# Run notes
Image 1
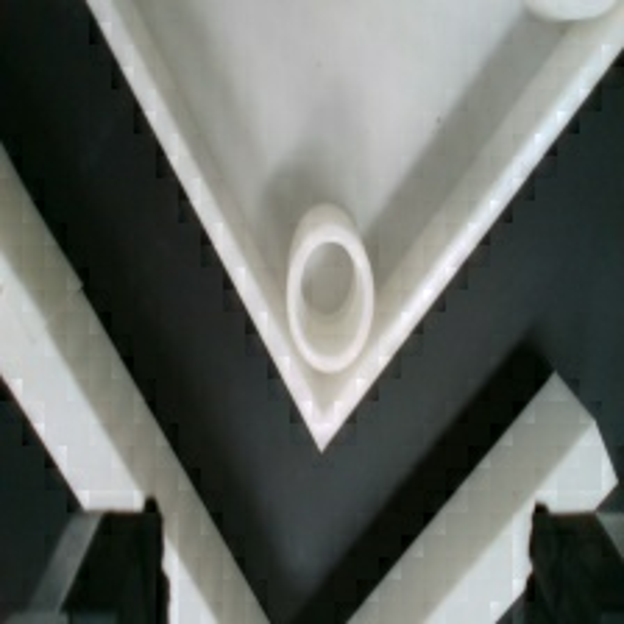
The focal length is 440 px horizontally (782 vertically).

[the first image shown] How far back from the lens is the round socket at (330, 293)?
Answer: ~0.193 m
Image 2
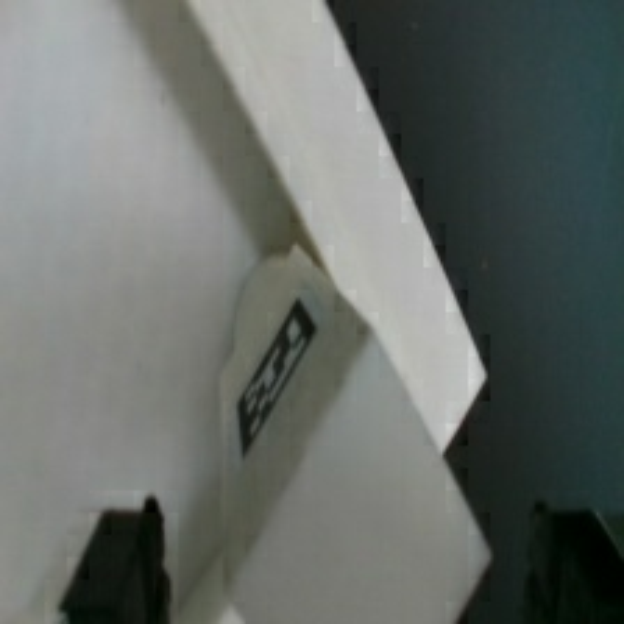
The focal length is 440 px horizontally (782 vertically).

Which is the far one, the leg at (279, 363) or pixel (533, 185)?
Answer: pixel (533, 185)
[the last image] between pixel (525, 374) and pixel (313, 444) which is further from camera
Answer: pixel (525, 374)
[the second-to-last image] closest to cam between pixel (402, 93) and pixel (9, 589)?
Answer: pixel (402, 93)
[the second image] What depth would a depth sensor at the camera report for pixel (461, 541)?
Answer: ~0.073 m
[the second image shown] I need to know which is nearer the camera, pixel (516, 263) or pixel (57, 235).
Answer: pixel (57, 235)
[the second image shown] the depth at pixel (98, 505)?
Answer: ~0.151 m
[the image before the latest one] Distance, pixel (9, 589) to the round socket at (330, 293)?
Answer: ~0.176 m
